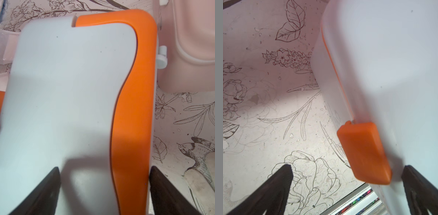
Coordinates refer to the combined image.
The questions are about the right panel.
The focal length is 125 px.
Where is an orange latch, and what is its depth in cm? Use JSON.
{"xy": [363, 152], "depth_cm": 9.0}
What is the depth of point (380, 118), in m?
0.085
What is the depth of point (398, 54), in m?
0.086
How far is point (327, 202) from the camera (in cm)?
23.7
